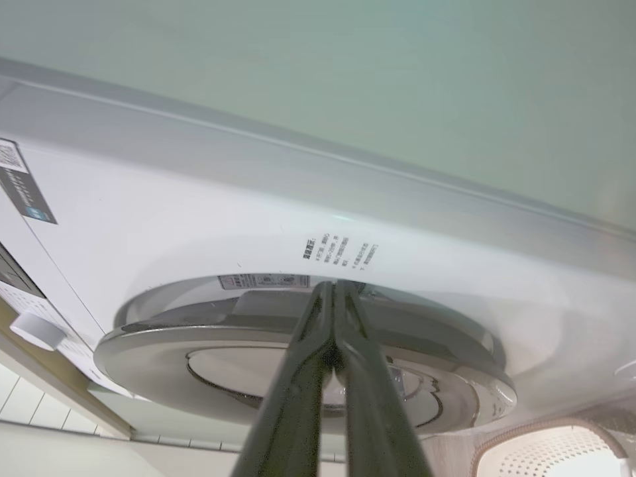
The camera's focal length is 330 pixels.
Roughly how much farther back than the surface at (432,165) is the surface at (66,369)? Roughly is fine.
38 centimetres.
I need to know: is the surface at (69,96) over 30 centimetres from the camera? True or false?
False.
Looking at this photo, what's the depth of the surface at (346,146)? Roughly is fine.
20 centimetres.
Find the real distance, not the image one, between the surface at (346,146) and the surface at (66,369). Roughly is fine.
68 centimetres.
What's the distance to the surface at (14,99) from the camera position? Roughly is fine.
18 centimetres.
Taking depth into account, what's the distance between the surface at (27,72) and the surface at (415,191)? Roughly is fine.
23 centimetres.
What is the distance between the camera and the surface at (415,191)? Roughly is fine.
20 centimetres.
